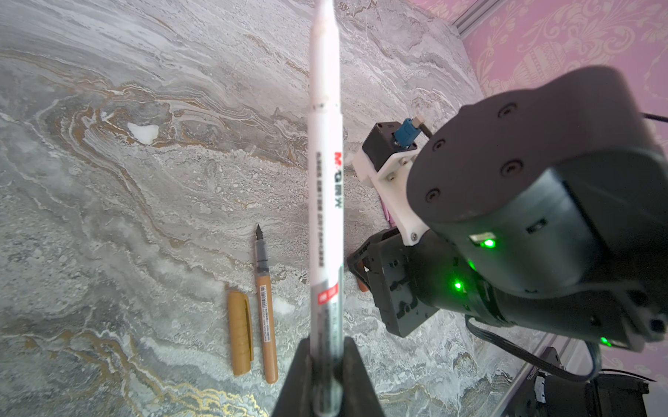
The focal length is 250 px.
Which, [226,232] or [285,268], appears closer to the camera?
[226,232]

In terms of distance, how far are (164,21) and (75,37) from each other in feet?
0.242

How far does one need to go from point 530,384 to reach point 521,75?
2.102ft

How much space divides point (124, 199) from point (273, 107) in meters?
0.167

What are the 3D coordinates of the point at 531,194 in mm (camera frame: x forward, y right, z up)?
(74, 58, 4)

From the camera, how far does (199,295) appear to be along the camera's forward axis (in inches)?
7.74

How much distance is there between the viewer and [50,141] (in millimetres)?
171

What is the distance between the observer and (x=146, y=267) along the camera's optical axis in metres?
0.183

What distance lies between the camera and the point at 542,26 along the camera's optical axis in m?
0.594

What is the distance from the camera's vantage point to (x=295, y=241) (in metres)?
0.254

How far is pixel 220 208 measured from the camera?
223 mm

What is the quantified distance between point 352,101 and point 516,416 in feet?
1.581

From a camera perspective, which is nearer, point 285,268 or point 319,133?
point 319,133

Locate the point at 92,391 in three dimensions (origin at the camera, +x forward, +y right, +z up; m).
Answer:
(0.152, -0.150, -0.107)

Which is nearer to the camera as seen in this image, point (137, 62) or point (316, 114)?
point (316, 114)

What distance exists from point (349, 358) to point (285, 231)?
0.182 metres

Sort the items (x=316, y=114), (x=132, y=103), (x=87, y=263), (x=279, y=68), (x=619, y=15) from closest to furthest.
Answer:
1. (x=316, y=114)
2. (x=87, y=263)
3. (x=132, y=103)
4. (x=279, y=68)
5. (x=619, y=15)

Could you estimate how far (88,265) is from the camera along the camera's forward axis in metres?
0.166

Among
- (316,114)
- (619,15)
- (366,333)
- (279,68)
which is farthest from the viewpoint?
(619,15)

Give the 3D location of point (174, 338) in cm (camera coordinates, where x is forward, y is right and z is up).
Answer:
(18.1, -11.7, -8.9)

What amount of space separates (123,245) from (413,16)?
650 mm

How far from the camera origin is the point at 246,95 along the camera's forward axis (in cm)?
26.8

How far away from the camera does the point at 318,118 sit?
6.8cm
